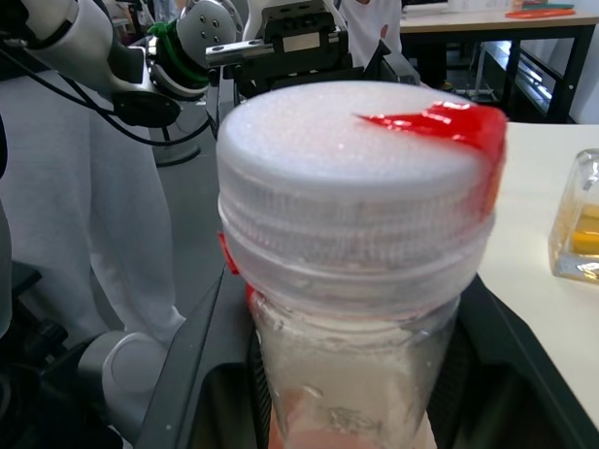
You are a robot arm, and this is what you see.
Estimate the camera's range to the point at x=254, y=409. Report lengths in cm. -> 6.4 cm
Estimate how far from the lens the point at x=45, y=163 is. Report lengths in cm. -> 62.5 cm
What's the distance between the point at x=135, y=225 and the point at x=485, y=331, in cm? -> 88.2 cm
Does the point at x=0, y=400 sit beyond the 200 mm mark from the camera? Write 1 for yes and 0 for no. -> 1
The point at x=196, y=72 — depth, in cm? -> 32.3 cm
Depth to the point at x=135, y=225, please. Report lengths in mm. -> 851 mm
